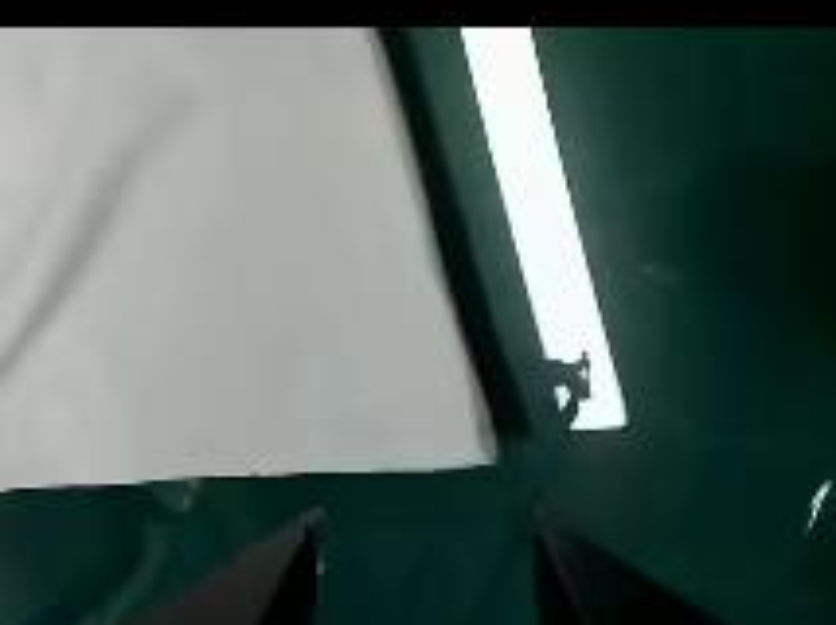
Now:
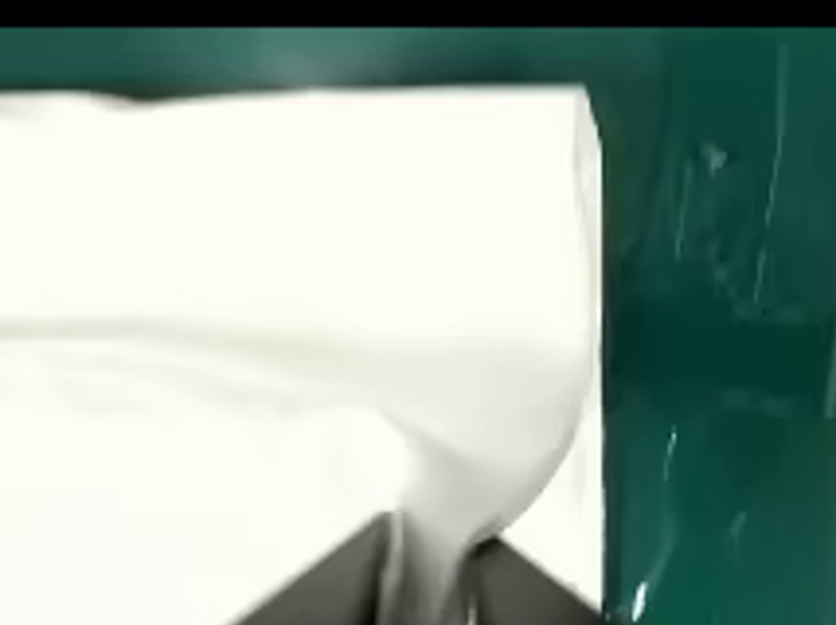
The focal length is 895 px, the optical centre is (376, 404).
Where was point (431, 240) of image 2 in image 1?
out of view
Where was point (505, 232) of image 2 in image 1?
out of view
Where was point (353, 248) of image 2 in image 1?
out of view
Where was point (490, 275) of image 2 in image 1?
out of view
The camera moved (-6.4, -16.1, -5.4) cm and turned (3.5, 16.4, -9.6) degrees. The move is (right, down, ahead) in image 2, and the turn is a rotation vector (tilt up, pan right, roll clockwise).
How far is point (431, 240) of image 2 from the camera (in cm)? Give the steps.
In image 1: out of view, so can't triangulate
Estimated depth ≈ 19.6 cm
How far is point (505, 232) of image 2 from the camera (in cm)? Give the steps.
In image 1: out of view, so can't triangulate
Estimated depth ≈ 19.5 cm
